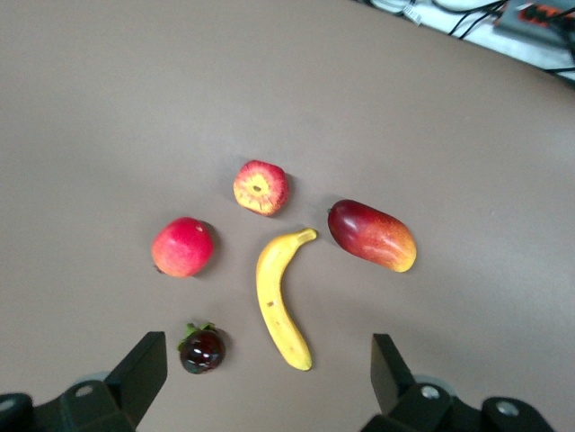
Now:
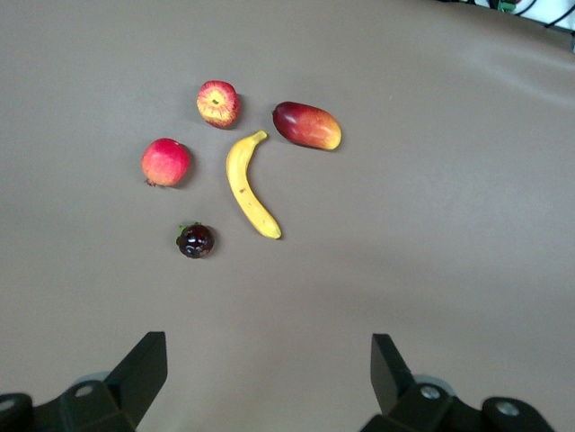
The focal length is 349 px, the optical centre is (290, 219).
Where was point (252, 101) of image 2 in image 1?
[306, 187]
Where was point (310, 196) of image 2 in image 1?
[359, 323]
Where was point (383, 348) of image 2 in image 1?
on the gripper
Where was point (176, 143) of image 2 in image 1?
[200, 228]
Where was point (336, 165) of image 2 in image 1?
[402, 289]
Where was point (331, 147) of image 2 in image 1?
[400, 270]
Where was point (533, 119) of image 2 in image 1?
out of view
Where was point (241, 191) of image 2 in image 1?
[269, 304]
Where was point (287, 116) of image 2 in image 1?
[346, 220]
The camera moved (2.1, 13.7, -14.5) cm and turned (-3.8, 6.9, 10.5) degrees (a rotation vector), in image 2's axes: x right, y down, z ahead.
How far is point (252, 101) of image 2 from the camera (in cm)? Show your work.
Same point in image 1: (306, 187)
Lens distortion: small
Without the rotation = (306, 187) rotated by (3.8, -6.9, -10.5) degrees = (256, 165)
Disparity in y = 165 - 101 = 64 px
Pixels from centre = 165 - 219 = -54 px
Depth = (focal length · move down - pixels from centre · move ahead) / disparity = (349 · 13.7 - (-54) · (-14.5)) / 64 = (4781.3 - 783) / 64 = 3998.3 / 64 = 62.5 cm
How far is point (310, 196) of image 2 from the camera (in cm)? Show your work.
Same point in image 1: (359, 323)
Lens distortion: small
Without the rotation = (359, 323) rotated by (3.8, -6.9, -10.5) degrees = (331, 287)
Disparity in y = 287 - 196 = 91 px
Pixels from centre = 287 - 219 = 68 px
Depth = (focal length · move down - pixels from centre · move ahead) / disparity = (349 · 13.7 - 68 · (-14.5)) / 91 = (4781.3 - (-986)) / 91 = 5767.3 / 91 = 63.4 cm
